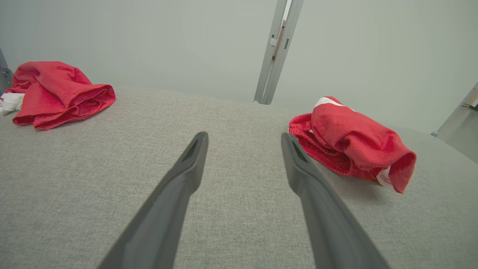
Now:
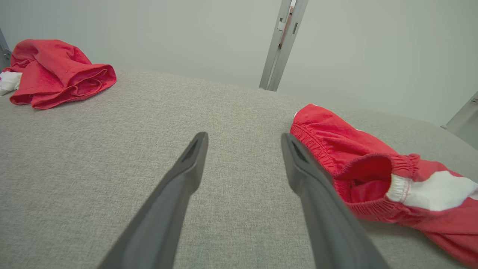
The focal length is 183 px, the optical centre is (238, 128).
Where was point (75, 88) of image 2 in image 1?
[76, 108]
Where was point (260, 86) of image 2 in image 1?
[255, 100]
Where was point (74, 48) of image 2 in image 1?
[75, 69]
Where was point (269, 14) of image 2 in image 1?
[261, 31]
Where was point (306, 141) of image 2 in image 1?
hidden
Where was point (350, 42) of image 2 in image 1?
[340, 55]
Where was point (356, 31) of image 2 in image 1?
[344, 45]
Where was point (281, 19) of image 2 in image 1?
[273, 36]
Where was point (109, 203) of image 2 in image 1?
[111, 220]
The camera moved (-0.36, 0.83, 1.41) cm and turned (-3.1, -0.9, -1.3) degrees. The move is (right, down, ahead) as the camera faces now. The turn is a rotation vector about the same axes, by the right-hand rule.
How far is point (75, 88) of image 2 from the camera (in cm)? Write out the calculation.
Same point in image 1: (76, 108)
Lens distortion: too large to triangulate
Estimated depth ≈ 26.0 cm
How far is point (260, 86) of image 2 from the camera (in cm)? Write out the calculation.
Same point in image 1: (255, 100)
Lens distortion: small
Without the rotation = (255, 100) rotated by (3.1, 0.9, 1.3) degrees = (259, 90)
Shift in y = 90 − 86 = 4 px, too small to triangulate
Estimated depth ≈ 75.7 cm
